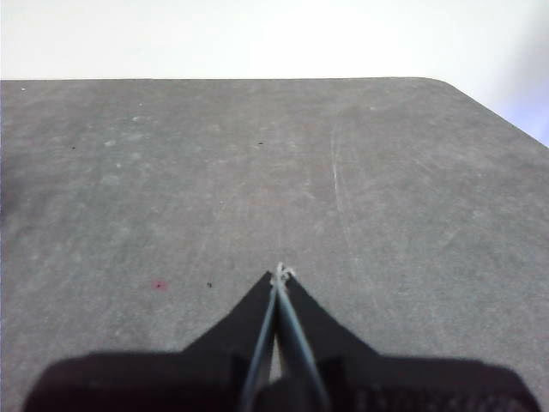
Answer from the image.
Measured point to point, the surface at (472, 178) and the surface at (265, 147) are 247 mm apart.
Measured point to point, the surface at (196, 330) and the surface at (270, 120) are 378 mm apart.
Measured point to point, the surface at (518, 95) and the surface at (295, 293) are 886 mm apart.
